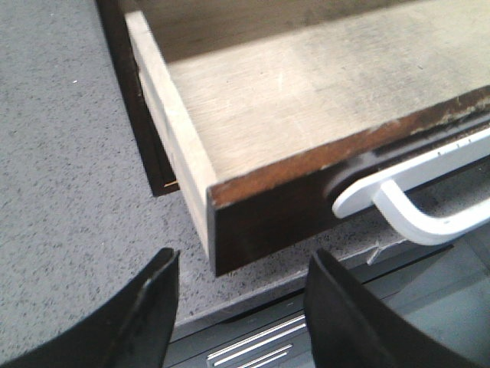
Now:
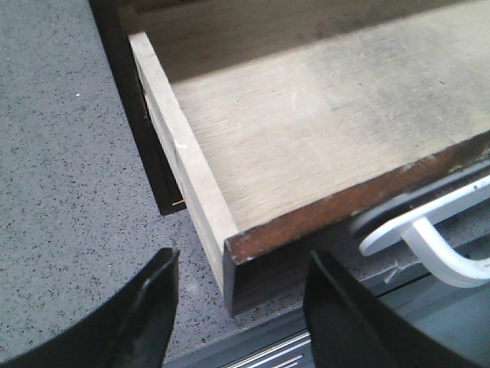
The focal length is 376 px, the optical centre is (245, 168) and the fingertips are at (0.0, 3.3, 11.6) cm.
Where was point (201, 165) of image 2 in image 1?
[190, 129]
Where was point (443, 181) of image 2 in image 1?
[409, 147]
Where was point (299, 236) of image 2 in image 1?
[274, 185]
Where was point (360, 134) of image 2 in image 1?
[341, 113]
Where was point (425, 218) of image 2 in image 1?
[392, 181]
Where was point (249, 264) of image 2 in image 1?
[229, 209]
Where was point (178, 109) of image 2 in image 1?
[170, 80]
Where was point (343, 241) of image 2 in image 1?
[318, 205]
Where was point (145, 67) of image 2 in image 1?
[140, 43]
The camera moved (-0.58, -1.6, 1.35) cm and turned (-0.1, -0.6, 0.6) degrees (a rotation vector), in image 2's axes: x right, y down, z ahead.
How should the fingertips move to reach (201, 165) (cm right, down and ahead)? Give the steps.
Same point in image 1: (190, 129)
Lens distortion: small
Without the rotation = (190, 129) rotated by (0.1, 0.6, -0.6) degrees = (194, 129)
Parallax in y = 129 - 165 = -36 px
Pixels from centre = 129 - 168 = -39 px
Depth = (focal length × move down - pixels from centre × move ahead) / parallax = (376 × (-1.6) - (-39) × 1.35) / (-36) = (-601.6 - (-52.65)) / (-36) = -548.95 / (-36) = 15.2 cm
Right of the camera = (x - centre x) × depth / focal length = (201 - 245) × 15.2 / 376 = -1.8 cm
Down from the camera = (y - centre y) × depth / focal length = (165 - 168) × 15.2 / 376 = -0.1 cm
Offset = (right, down, depth) - fingertips = (-1.8, -0.1, 15.2) - (0.0, 3.3, 11.6) = (-1.8, -3.4, 3.6) cm
Is that point where the fingertips would close? no
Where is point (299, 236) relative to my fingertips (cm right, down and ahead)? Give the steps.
Same point in image 1: (274, 185)
Lens distortion: small
Without the rotation = (274, 185) rotated by (0.1, 0.6, -0.6) degrees = (278, 184)
Parallax in y = 184 - 236 = -52 px
Pixels from centre = 184 - 168 = 16 px
Depth = (focal length × move down - pixels from centre × move ahead) / parallax = (376 × (-1.6) - 16 × 1.35) / (-52) = (-601.6 - 21.6) / (-52) = -623.2 / (-52) = 12.0 cm
Right of the camera = (x - centre x) × depth / focal length = (299 - 245) × 12.0 / 376 = 1.7 cm
Down from the camera = (y - centre y) × depth / focal length = (236 - 168) × 12.0 / 376 = 2.2 cm
Offset = (right, down, depth) - fingertips = (1.7, 2.2, 12.0) - (0.0, 3.3, 11.6) = (1.7, -1.1, 0.4) cm
Is that point where the fingertips would close? maybe
